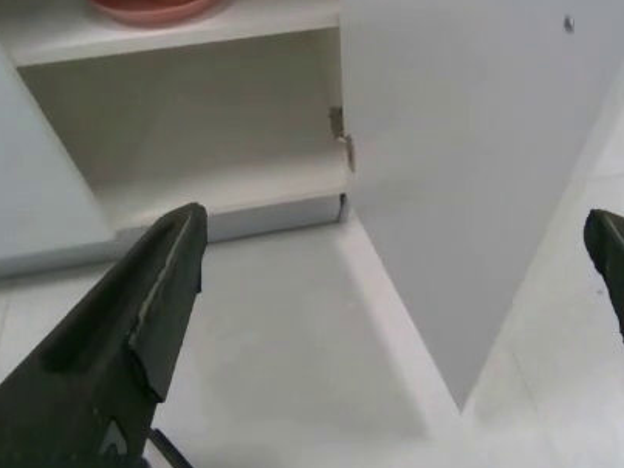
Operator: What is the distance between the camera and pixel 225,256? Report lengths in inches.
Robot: It's about 35.4 in away.
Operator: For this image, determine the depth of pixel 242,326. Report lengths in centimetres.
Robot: Looks like 81.7 cm.
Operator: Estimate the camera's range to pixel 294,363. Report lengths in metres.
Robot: I'd estimate 0.771 m.
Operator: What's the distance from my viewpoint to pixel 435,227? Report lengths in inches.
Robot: Estimated at 19.7 in.
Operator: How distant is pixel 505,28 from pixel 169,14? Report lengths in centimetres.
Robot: 43.0 cm or so.
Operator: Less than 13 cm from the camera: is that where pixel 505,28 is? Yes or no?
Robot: no
